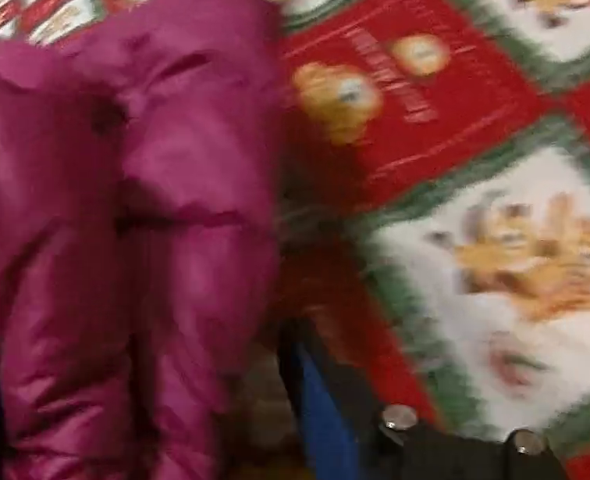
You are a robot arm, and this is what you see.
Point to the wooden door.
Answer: I don't see the wooden door anywhere in the frame.
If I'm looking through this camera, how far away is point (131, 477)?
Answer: ~8.8cm
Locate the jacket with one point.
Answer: (73, 231)
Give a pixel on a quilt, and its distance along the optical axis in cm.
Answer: (518, 176), 13.5cm
